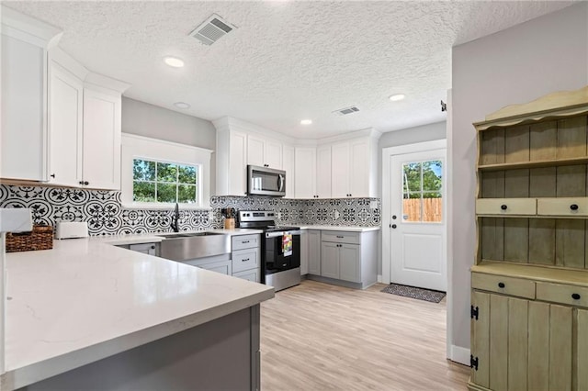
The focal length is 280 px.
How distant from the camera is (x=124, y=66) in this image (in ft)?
8.00

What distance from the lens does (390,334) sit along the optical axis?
2.61 m

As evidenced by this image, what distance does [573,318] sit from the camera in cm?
149

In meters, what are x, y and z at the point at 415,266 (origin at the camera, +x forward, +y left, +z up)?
(4.18, -1.80, -1.05)

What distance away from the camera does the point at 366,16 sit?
1804 mm

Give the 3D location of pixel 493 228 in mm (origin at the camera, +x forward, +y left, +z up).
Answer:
(2033, -1437, -234)

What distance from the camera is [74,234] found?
2576 millimetres

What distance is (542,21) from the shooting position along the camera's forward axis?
6.06 ft

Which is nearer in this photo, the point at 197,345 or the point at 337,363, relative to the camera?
the point at 197,345

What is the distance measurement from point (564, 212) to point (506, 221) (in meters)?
0.39

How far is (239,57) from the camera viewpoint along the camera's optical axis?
7.54 ft

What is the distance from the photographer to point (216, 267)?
3.30 m

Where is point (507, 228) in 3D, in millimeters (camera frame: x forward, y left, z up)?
(1986, -1500, -229)

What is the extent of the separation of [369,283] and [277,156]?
2.44m

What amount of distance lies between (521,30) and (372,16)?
1.05 m

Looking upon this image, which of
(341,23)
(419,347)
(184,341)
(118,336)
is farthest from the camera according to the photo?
(419,347)

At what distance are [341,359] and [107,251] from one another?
6.05 feet

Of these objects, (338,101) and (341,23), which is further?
(338,101)

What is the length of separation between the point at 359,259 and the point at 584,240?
8.39ft

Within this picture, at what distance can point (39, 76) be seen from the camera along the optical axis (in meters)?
1.94

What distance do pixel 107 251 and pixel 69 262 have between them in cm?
36

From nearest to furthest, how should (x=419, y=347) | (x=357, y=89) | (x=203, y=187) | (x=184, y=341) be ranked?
(x=184, y=341), (x=419, y=347), (x=357, y=89), (x=203, y=187)
